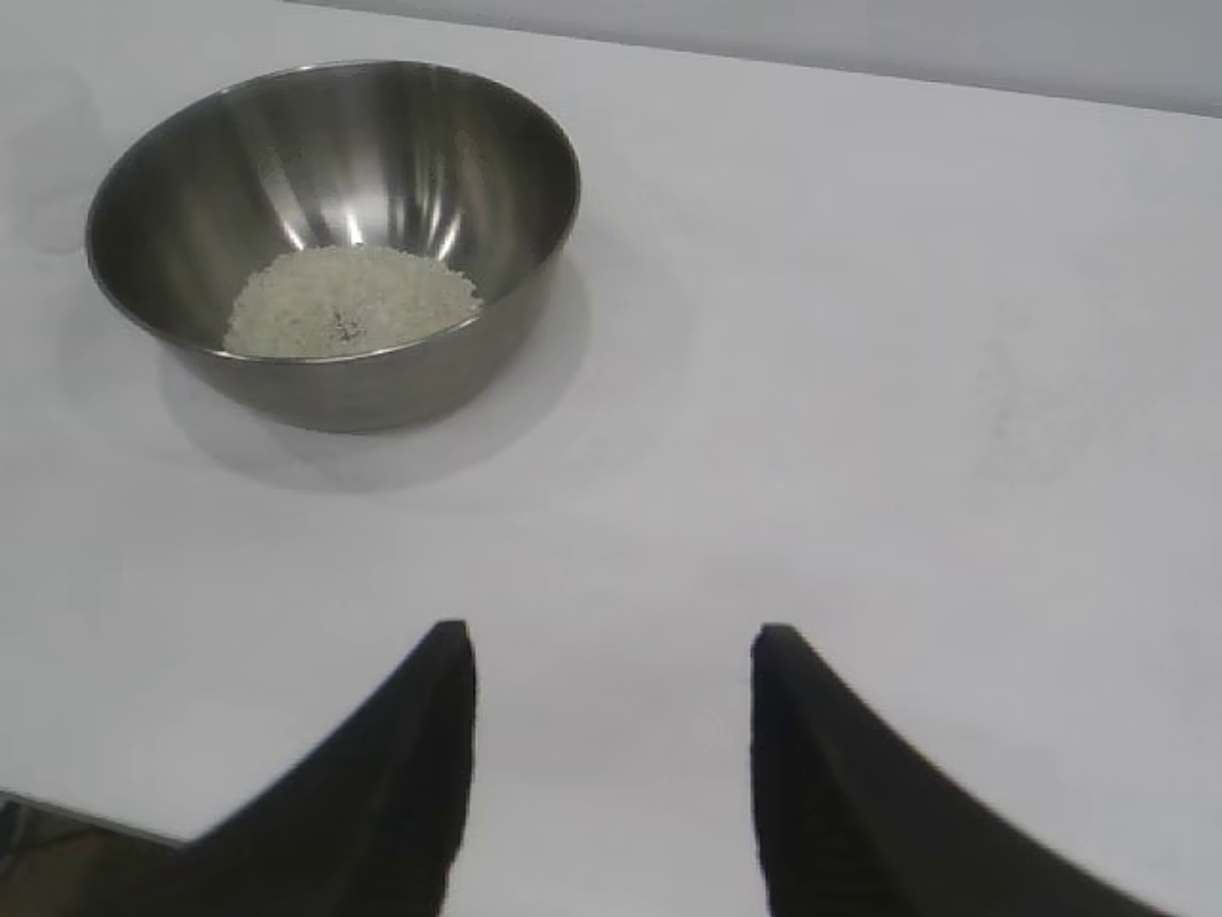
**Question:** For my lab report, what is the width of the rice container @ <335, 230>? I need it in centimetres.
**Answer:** 16 cm

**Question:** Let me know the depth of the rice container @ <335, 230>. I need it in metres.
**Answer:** 0.40 m

